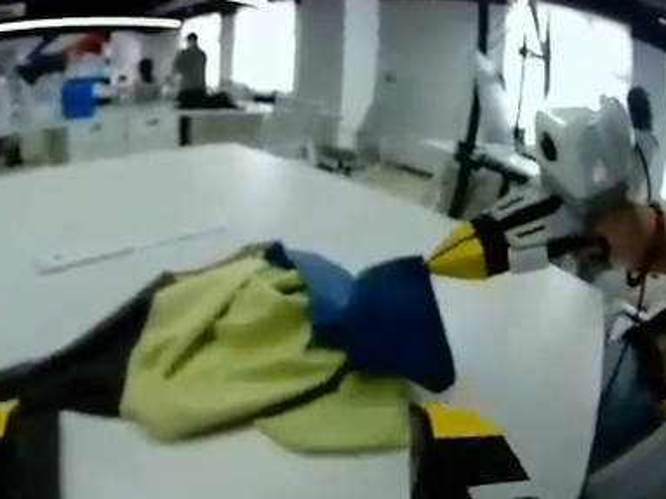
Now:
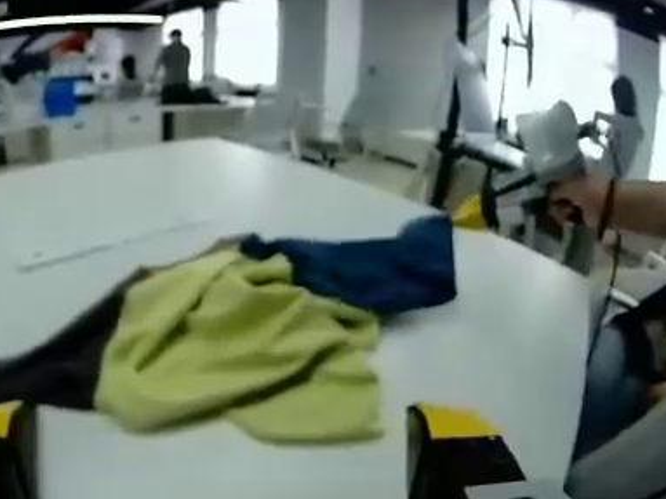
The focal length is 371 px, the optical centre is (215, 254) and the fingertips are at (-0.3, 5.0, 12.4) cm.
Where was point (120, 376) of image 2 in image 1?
[147, 382]
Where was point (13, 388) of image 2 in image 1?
[36, 392]
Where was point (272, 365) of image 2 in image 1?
[300, 375]
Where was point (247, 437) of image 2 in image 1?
[276, 447]
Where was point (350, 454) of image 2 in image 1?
[377, 464]
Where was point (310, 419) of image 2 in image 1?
[338, 429]
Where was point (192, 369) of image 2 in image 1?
[220, 377]
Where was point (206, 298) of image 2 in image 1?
[233, 305]
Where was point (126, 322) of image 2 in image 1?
[152, 328]
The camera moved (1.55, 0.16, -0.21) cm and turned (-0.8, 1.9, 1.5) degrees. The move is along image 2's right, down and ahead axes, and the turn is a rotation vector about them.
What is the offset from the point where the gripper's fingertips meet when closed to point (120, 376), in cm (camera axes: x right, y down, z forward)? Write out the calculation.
In image 1: (147, 382)
Lens distortion: too large to triangulate
Estimated depth ≈ 27.9 cm
Right of the camera ≈ -7.6 cm
Down from the camera ≈ 9.8 cm
Offset = (right, down, depth) - fingertips = (-7.6, 9.8, 27.9) - (-0.3, 5.0, 12.4) = (-7.3, 4.8, 15.5) cm
If I closed now, would that point be between the fingertips? no
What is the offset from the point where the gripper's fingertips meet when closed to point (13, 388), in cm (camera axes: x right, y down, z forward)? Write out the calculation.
In image 1: (36, 392)
Lens distortion: too large to triangulate
Estimated depth ≈ 24.6 cm
Right of the camera ≈ -15.9 cm
Down from the camera ≈ 10.5 cm
Offset = (right, down, depth) - fingertips = (-15.9, 10.5, 24.6) - (-0.3, 5.0, 12.4) = (-15.6, 5.5, 12.2) cm
If I closed now, would that point be between the fingertips? no
